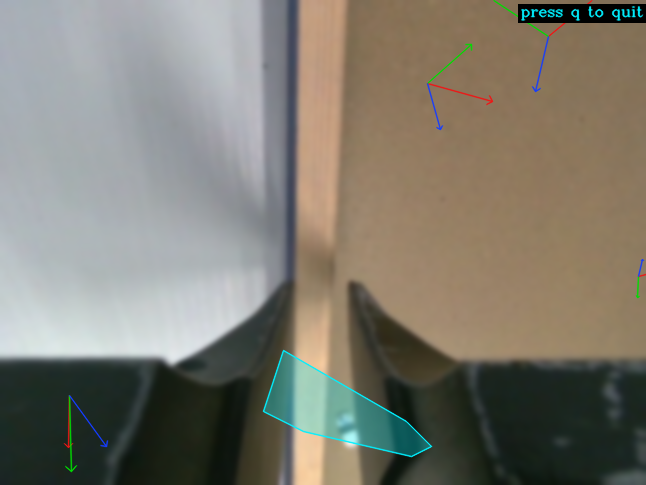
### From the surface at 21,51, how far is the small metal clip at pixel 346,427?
About 18.2 centimeters.

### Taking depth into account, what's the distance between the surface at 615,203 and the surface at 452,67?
Roughly 10.3 centimeters in a straight line.

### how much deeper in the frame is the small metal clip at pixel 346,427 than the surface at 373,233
By about 2.9 centimeters.

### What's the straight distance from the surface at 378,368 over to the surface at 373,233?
It's about 8.2 centimeters.

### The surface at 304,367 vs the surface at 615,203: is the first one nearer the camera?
Yes

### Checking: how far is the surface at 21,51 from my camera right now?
Approximately 11.1 centimeters.

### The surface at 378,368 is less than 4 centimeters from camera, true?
No

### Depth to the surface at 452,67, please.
I'd say 13.5 centimeters.

